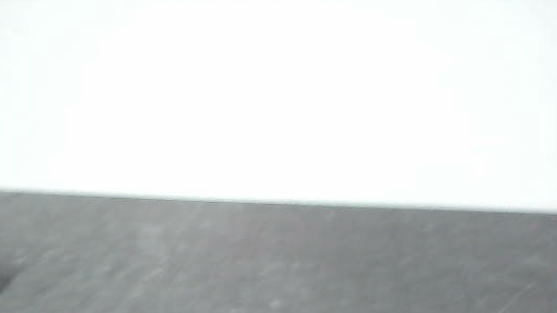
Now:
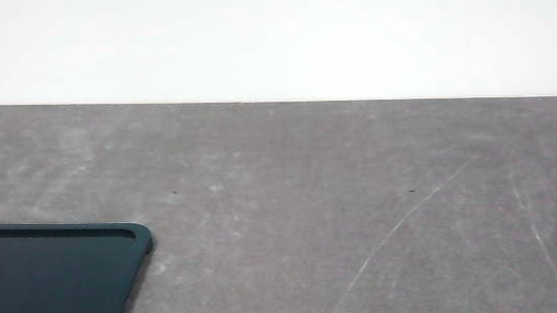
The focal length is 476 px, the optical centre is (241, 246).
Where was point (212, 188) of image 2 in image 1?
[272, 304]
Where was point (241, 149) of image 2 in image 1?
[300, 260]
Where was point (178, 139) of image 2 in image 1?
[242, 243]
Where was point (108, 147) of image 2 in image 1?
[180, 249]
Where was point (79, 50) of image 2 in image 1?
[160, 154]
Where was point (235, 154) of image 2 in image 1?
[294, 265]
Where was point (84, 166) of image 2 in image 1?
[158, 270]
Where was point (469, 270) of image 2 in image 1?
out of view
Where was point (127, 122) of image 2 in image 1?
[197, 220]
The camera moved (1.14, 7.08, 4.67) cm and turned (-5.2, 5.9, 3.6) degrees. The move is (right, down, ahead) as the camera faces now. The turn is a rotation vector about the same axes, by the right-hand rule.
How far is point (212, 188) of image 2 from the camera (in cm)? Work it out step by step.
Same point in image 1: (272, 304)
Lens distortion: small
Corrected for the turn = (272, 304) rotated by (5.2, -5.9, -3.6) degrees = (225, 260)
Shift in y = 260 - 188 = 72 px
Pixels from centre = 260 - 246 = 14 px
Depth = (focal length * move down - pixels from centre * move ahead) / shift = (476 * 7.08 - 14 * 4.67) / 72 = (3370.08 - 65.38) / 72 = 3304.7 / 72 = 45.9 cm
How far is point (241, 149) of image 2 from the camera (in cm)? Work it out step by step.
Same point in image 1: (300, 260)
Lens distortion: small
Corrected for the turn = (300, 260) rotated by (5.2, -5.9, -3.6) degrees = (250, 215)
Shift in y = 215 - 149 = 66 px
Pixels from centre = 215 - 246 = -31 px
Depth = (focal length * move down - pixels from centre * move ahead) / shift = (476 * 7.08 - (-31) * 4.67) / 66 = (3370.08 - (-144.77)) / 66 = 3514.85 / 66 = 53.3 cm
